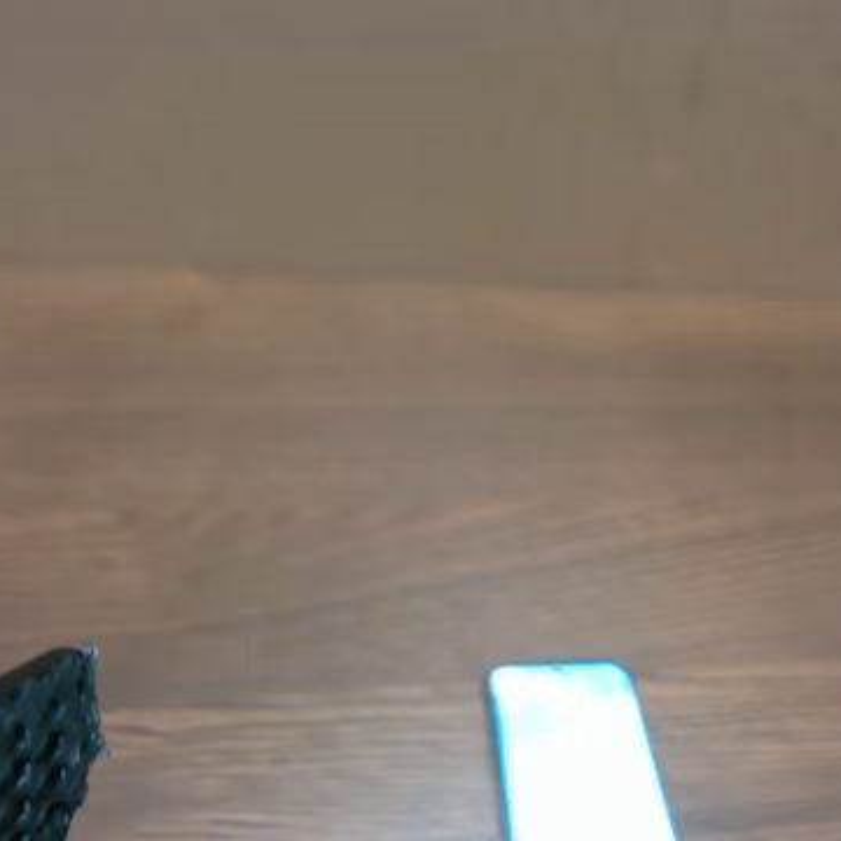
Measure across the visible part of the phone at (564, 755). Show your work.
Real size: about 7.6 cm
Endpoints: (500, 764), (648, 744)
Apparent size = sqrt((648 - 500)^2 + (764 - 744)^2) = 149 px
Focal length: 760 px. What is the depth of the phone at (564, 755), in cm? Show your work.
Distance = focal length * real size / apparent size = 760 * 7.6 / 149 = 38.8 cm
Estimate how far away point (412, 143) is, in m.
0.584
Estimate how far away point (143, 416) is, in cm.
49.3
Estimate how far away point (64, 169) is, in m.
0.556
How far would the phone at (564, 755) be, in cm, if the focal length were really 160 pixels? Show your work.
Distance = focal length * real size / apparent size = 160 * 7.6 / 149 = 8.2 cm
